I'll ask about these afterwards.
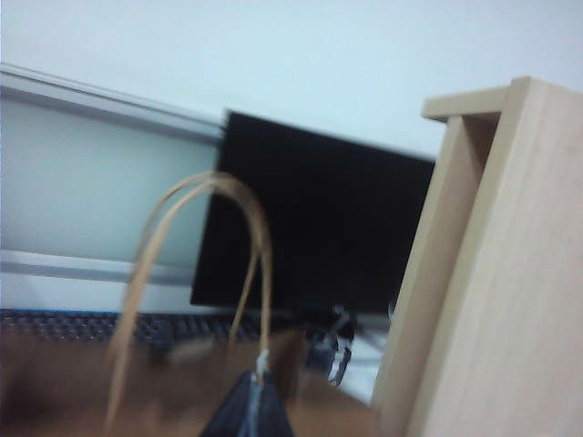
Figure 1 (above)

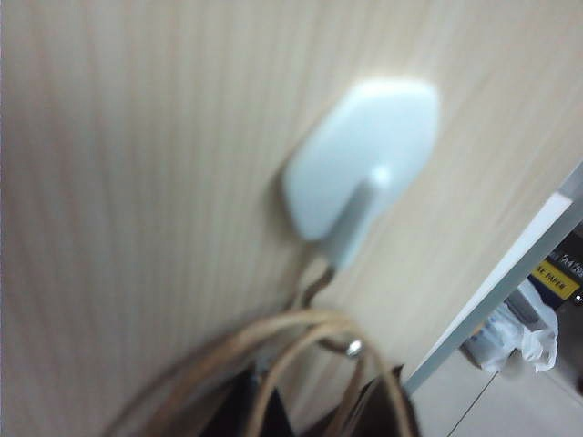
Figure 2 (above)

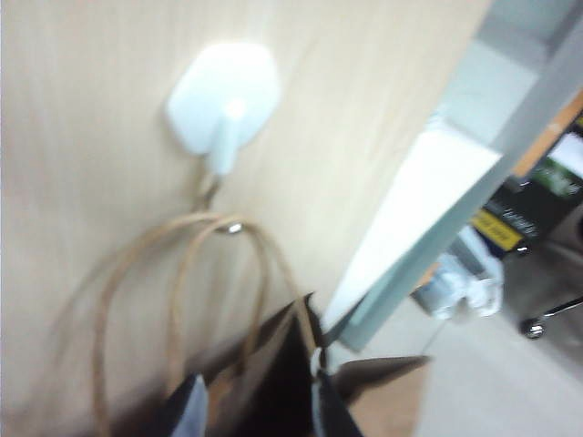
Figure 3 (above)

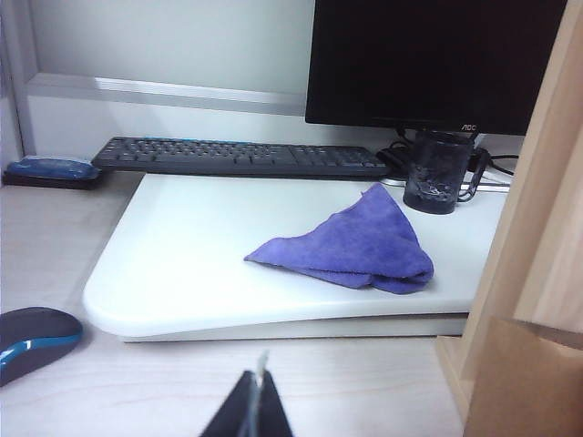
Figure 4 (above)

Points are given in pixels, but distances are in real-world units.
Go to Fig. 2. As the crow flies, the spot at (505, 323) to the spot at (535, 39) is 1329 millimetres.
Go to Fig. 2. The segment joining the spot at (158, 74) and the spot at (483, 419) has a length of 1320 millimetres.
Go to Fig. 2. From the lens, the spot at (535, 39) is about 75 millimetres away.
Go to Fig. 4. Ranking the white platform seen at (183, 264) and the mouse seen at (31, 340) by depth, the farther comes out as the white platform.
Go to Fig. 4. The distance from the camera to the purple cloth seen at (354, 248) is 379 millimetres.
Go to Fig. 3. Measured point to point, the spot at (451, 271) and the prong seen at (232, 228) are 1320 millimetres apart.
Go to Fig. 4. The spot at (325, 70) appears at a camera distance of 624 millimetres.
